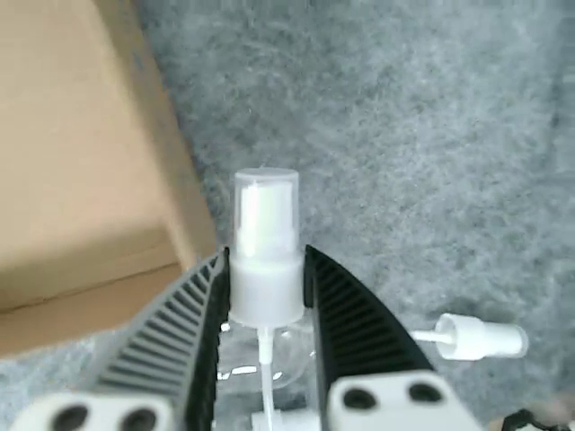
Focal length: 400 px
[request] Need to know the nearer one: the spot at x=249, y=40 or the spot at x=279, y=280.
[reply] the spot at x=279, y=280
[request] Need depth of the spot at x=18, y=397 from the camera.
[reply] 23.5 cm
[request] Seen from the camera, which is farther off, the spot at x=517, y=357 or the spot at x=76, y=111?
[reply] the spot at x=517, y=357
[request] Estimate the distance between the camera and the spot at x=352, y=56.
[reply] 16.6 cm
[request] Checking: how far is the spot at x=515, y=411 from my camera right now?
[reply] 23.1 cm
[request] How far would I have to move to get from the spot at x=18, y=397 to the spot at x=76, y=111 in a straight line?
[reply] 17.5 cm
